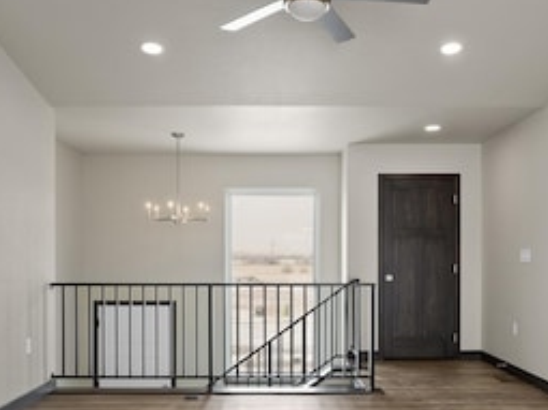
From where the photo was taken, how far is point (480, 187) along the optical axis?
7.24 metres

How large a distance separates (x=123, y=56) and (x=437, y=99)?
2.75 meters

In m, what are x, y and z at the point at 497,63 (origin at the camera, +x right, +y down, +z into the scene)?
(1.83, -1.12, 4.92)

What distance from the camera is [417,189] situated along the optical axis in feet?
23.9

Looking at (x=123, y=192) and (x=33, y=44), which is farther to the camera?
(x=123, y=192)

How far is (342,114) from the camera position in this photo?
579 centimetres

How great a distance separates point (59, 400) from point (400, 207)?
14.6ft

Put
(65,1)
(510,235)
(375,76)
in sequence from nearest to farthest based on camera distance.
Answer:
(65,1) → (375,76) → (510,235)

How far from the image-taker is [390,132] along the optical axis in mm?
6604

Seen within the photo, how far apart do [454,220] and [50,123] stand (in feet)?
15.5

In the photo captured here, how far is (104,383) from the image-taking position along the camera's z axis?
25.5 feet

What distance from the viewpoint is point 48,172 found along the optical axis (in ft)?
18.0

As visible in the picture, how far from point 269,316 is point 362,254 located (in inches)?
77.6

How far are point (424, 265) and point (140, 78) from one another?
4072 millimetres

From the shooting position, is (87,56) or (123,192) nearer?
(87,56)

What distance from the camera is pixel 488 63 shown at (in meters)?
4.93

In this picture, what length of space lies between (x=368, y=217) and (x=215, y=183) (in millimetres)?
2233

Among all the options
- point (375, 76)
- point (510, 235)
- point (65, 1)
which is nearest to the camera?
point (65, 1)

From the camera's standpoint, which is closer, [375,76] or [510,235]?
[375,76]

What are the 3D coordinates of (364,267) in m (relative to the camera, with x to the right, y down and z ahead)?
(1.12, 0.80, 7.16)

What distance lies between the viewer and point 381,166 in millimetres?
7310

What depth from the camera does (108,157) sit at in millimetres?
8237

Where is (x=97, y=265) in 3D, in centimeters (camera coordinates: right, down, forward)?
(-246, 88, 815)
